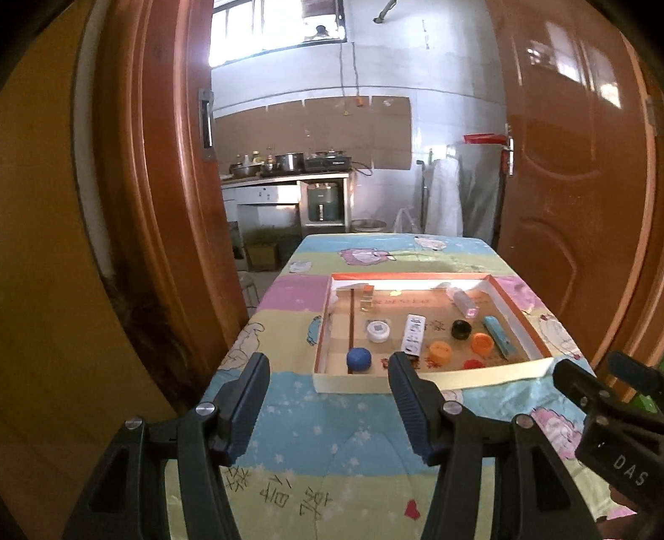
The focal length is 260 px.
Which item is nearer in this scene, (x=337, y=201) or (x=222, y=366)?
(x=222, y=366)

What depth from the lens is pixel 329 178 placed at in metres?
1.780

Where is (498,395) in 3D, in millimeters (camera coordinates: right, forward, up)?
(191, 224, -139)

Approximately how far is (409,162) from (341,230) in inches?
34.22

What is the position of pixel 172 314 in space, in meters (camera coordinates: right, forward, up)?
(-0.179, 0.247, -0.046)

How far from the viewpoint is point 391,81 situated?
1725mm

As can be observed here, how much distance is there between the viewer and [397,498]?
0.146 metres

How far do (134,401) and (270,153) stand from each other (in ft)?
7.533

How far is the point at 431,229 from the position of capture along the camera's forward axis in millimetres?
1559

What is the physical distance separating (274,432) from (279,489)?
62mm

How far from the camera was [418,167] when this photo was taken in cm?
201.0

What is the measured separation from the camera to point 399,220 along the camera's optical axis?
56.83 inches

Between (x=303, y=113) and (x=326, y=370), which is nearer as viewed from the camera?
(x=326, y=370)

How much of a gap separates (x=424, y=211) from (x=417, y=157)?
550mm

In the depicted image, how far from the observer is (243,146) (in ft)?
6.894

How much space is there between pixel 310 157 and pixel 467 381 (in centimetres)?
173.5

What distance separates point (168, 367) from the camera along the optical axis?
22.4cm

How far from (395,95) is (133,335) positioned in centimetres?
232.8

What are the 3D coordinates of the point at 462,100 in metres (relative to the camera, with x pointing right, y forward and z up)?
(1.126, 1.685, 1.506)

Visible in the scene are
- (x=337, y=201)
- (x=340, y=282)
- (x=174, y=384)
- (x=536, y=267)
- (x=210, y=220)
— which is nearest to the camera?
(x=174, y=384)

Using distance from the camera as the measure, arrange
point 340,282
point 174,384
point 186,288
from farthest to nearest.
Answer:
point 340,282 > point 186,288 > point 174,384

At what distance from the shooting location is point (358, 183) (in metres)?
2.125

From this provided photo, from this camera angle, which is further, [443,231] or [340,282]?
[443,231]
